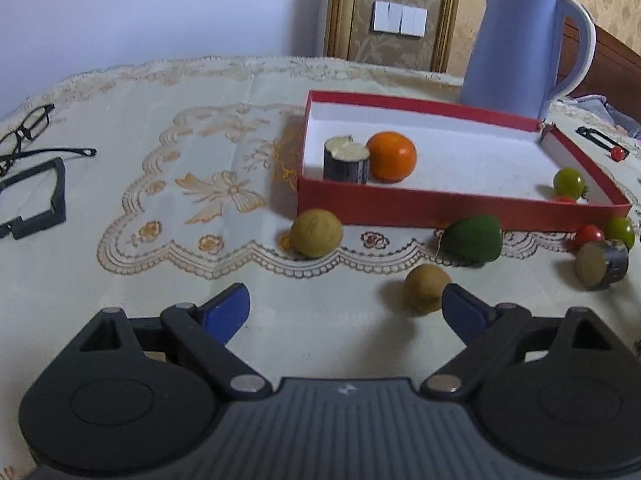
[request] Please report the distance between the lens and the dark-skinned cut chunk. Use mm. Digits only.
[reply] 233
[request] What depth does the camera see the bench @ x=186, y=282 at, in mm? Digits only.
[reply] 165
[request] Kindly provide the distance between the yellowish round fruit @ x=316, y=232 and the orange @ x=393, y=156. Use mm. Digits only.
[reply] 102
[request] How far from the camera would you say the green fruit @ x=474, y=241 is, in mm? Digits only.
[reply] 196
[request] Would a 50 mm slot accommodate the yellowish round fruit @ x=316, y=232 widthwise?
[reply] yes
[request] I'm trying to tell which is farther from the camera, the green tomato or the red box.
[reply] green tomato
